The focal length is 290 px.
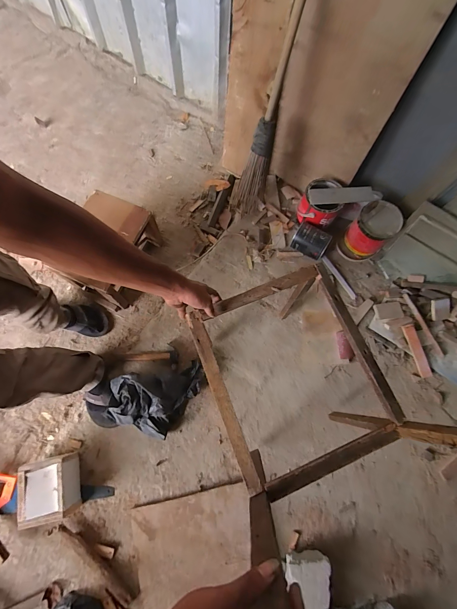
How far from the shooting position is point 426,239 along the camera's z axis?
1.046 m

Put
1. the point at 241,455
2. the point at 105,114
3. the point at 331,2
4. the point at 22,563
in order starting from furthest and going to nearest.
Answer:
the point at 105,114, the point at 22,563, the point at 331,2, the point at 241,455

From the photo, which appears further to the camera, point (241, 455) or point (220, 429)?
point (220, 429)

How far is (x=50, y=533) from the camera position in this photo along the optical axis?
0.860 metres

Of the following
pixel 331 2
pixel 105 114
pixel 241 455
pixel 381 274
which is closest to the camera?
pixel 241 455

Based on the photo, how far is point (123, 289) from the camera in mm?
1091

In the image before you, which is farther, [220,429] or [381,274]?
[381,274]

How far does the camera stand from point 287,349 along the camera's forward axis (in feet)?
3.405

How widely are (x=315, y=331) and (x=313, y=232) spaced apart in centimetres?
36.7

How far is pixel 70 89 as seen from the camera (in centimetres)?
141.3

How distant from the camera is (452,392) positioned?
102.8cm

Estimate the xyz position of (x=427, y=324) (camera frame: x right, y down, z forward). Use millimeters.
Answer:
(740, 74, 1066)

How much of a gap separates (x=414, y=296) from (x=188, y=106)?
53.26 inches

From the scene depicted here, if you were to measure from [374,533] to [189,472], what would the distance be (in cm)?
60.2

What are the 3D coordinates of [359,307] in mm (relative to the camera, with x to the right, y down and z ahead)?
(500, 13, 1095)

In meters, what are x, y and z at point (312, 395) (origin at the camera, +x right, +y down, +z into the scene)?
(0.292, 0.317, 1.001)

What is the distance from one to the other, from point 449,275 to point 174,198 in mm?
1120

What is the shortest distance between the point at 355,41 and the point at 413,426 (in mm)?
1002

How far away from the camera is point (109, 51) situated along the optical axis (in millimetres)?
1460

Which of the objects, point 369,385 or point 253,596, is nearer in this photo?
point 253,596

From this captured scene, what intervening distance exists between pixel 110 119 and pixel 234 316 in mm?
1146

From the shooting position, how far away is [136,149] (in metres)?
1.315

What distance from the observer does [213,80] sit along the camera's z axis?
4.093 feet
